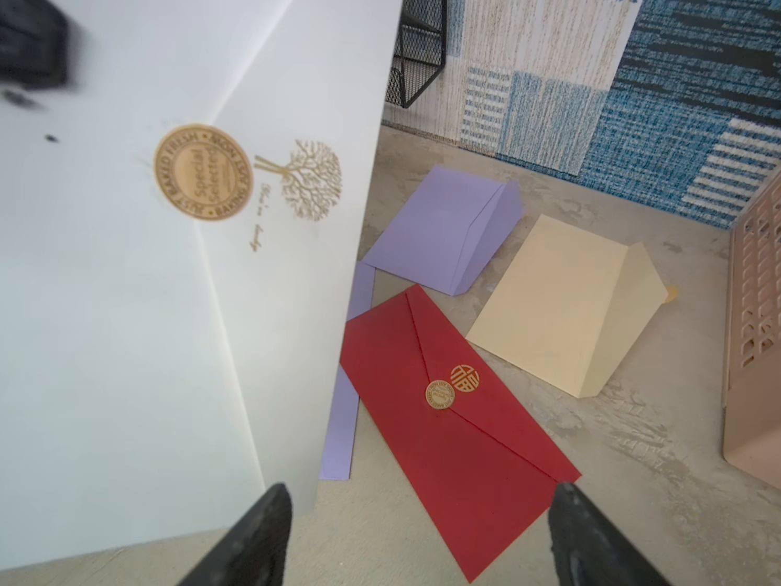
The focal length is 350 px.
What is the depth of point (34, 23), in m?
0.081
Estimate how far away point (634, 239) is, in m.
0.448
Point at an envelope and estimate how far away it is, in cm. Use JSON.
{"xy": [86, 336], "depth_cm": 9.9}
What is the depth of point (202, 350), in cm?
11.5
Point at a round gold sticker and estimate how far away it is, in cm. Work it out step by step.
Location: (203, 172)
Opposite edges: (170, 202), (237, 143)
Apparent size = sqrt((237 - 170)^2 + (202 - 143)^2) = 89 px
True size: about 2.6 cm
Depth = focal length * true size / apparent size = 350 * 2.6 / 89 = 10.2 cm
